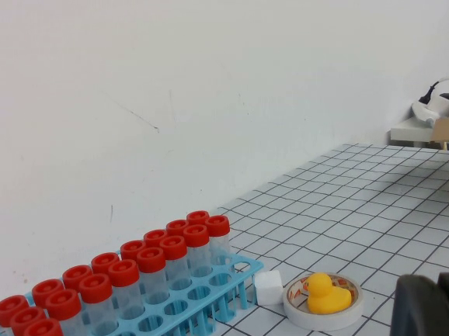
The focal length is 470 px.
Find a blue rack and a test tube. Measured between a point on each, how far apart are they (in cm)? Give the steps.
Blue rack: pixel (169, 323), depth ≈ 48.3 cm
Test tube: pixel (123, 272), depth ≈ 47.3 cm
Difference across the image ≈ 7.0 cm
Depth difference = 48.3 - 47.3 = 1.0 cm
Straight-line distance = sqrt(difference across the image^2 + depth difference^2) = sqrt(7.0^2 + 1.0^2) = 7.1 cm
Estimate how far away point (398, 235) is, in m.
0.72
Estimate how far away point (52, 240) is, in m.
0.68
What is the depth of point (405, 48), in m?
1.34
